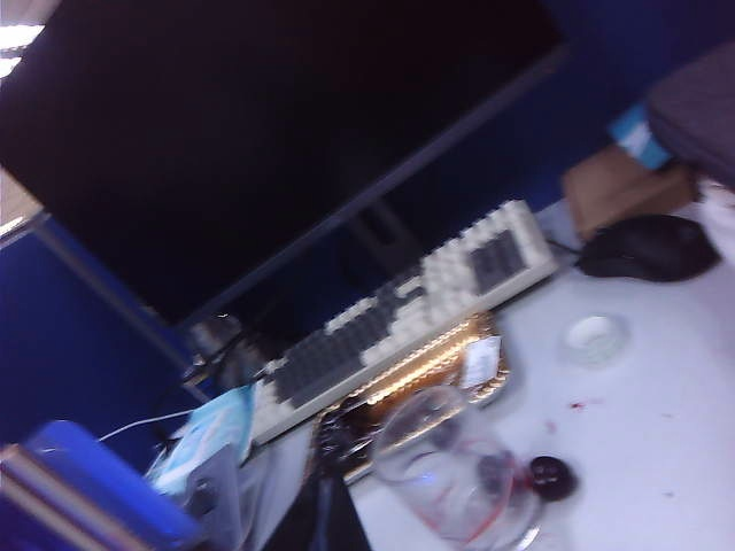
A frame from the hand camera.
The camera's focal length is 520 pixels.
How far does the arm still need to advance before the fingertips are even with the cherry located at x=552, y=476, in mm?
Approx. 158 millimeters.
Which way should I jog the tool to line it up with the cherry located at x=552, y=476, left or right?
Looks like right.
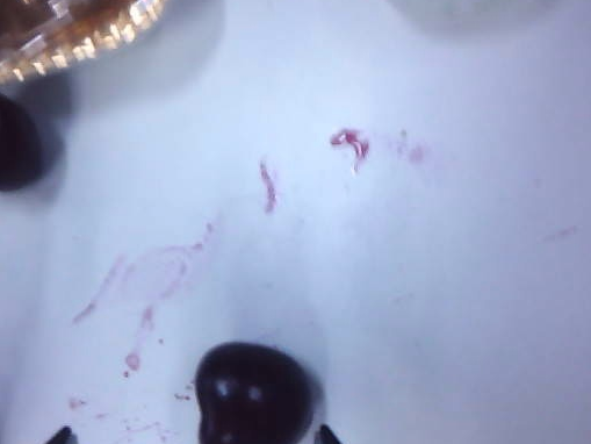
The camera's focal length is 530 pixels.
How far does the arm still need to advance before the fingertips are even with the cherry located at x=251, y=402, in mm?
Approx. 17 millimeters.
